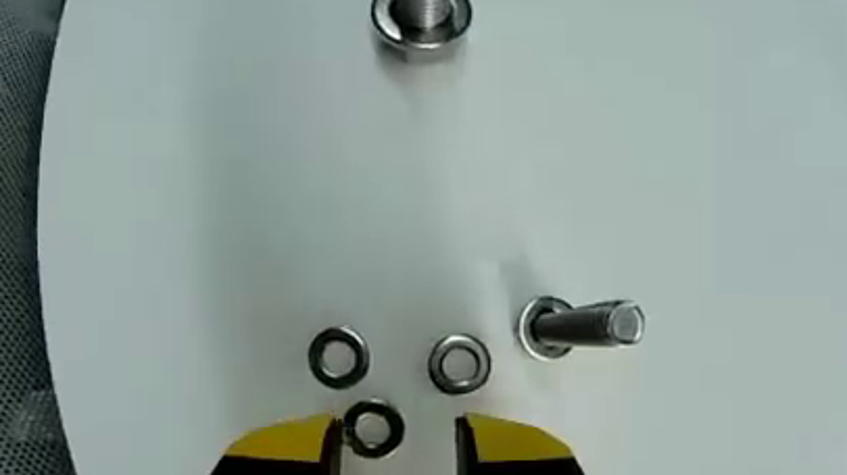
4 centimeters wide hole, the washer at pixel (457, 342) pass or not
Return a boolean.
True
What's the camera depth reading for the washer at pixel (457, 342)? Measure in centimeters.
13 centimeters.
